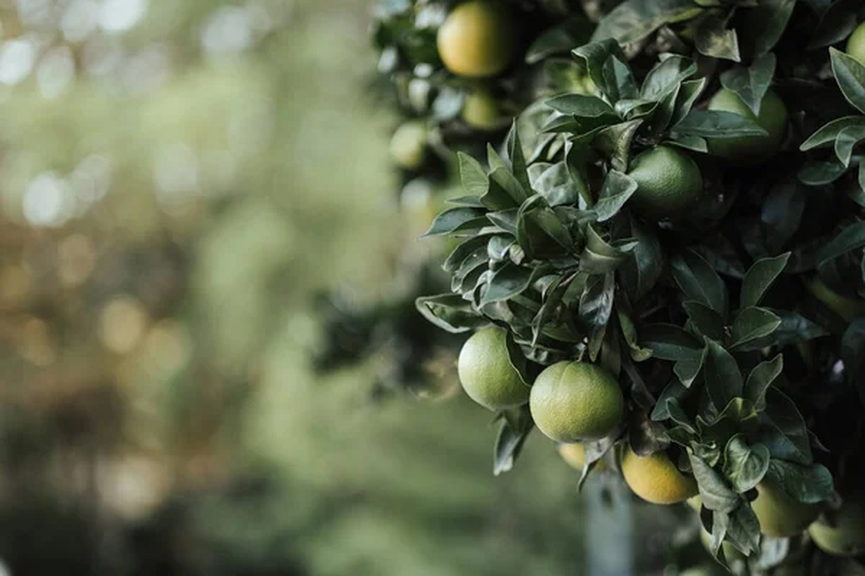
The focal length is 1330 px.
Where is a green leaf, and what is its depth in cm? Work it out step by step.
Pixel: (717, 124)
Edge pixels: (676, 124), (767, 133)
Apparent size = sqrt((767 - 676)**2 + (133 - 124)**2) = 91 px
True size ~ 6.5 cm
Distance from the camera = focal length * true size / apparent size = 1330 * 6.5 / 91 = 95.0 cm
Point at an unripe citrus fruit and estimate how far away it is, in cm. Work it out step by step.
Pixel: (575, 402)
Edge pixels: (531, 396), (623, 408)
Apparent size = sqrt((623 - 531)**2 + (408 - 396)**2) = 93 px
True size ~ 6.5 cm
Distance from the camera = focal length * true size / apparent size = 1330 * 6.5 / 93 = 93.0 cm
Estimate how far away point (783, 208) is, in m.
1.009
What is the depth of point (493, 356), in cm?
96.0
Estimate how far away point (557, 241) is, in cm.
89.5
